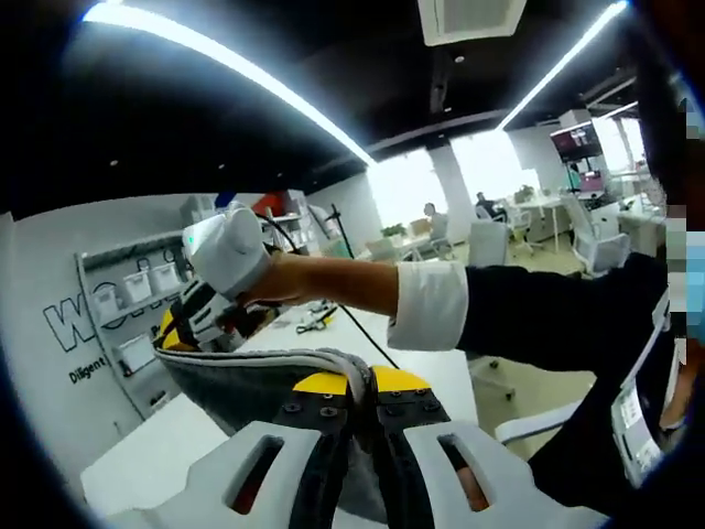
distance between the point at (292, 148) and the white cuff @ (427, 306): 3.87 m
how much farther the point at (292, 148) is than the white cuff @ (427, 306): 3.17 m
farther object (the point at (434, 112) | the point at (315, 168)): the point at (315, 168)
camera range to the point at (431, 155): 4.86 m
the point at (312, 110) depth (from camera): 2.17 m
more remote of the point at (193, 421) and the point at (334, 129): the point at (334, 129)
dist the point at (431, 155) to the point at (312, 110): 3.59 m
